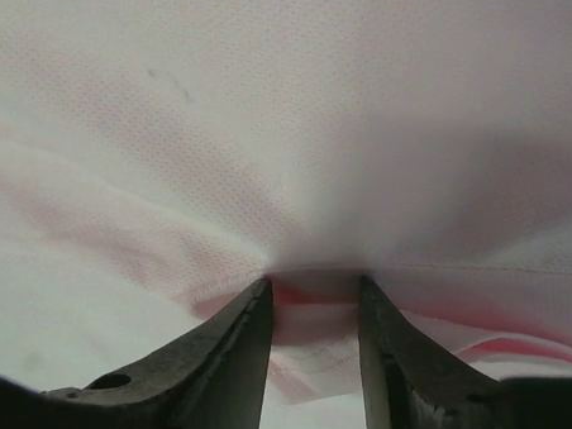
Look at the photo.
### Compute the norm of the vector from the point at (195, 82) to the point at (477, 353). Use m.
about 0.113 m

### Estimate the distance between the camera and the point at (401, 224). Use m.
about 0.132 m

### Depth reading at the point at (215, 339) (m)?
about 0.097 m

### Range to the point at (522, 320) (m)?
about 0.137 m

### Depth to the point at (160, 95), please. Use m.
about 0.136 m

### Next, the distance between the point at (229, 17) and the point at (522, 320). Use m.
about 0.114 m

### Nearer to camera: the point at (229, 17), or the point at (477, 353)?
the point at (229, 17)

